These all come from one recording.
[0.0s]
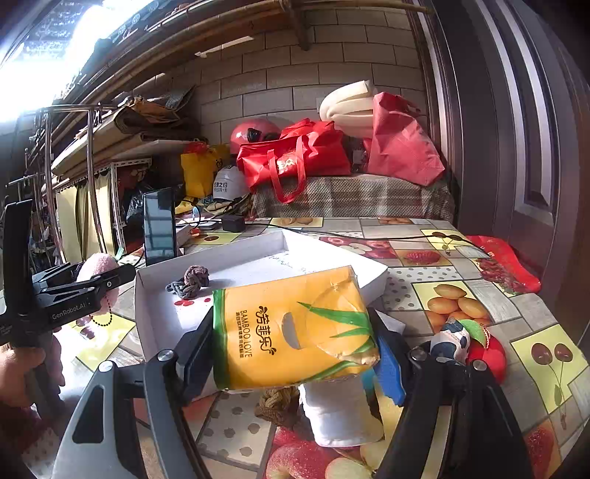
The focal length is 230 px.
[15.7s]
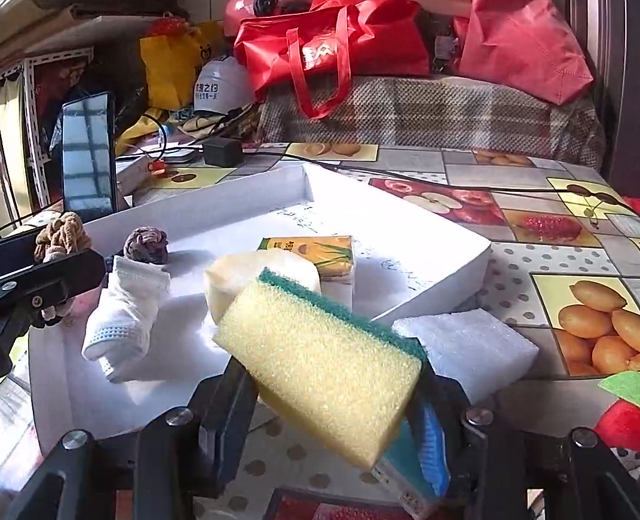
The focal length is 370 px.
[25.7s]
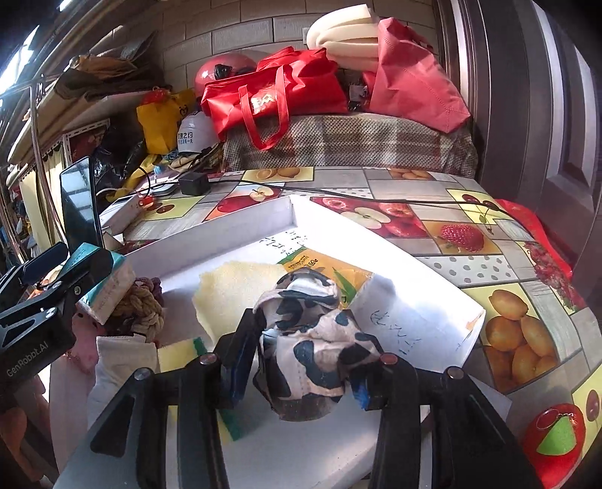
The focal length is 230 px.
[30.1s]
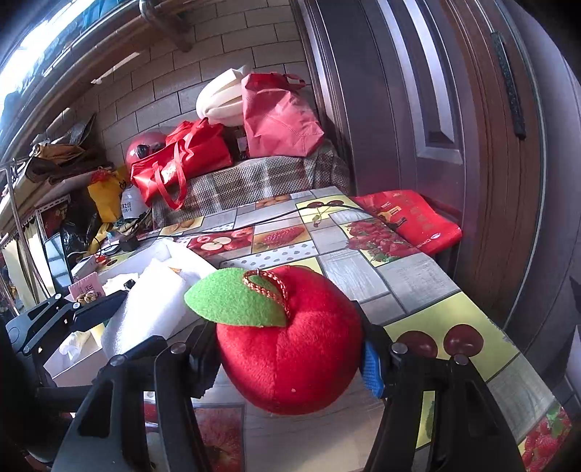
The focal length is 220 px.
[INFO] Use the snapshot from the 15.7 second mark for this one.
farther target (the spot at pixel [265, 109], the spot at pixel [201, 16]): the spot at pixel [201, 16]
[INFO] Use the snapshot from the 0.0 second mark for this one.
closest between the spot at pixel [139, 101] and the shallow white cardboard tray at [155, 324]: the shallow white cardboard tray at [155, 324]
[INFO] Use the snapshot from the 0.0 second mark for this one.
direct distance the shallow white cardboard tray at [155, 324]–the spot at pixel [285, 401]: 202 millimeters
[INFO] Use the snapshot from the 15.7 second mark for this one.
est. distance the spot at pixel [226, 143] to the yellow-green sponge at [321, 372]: 544 millimeters
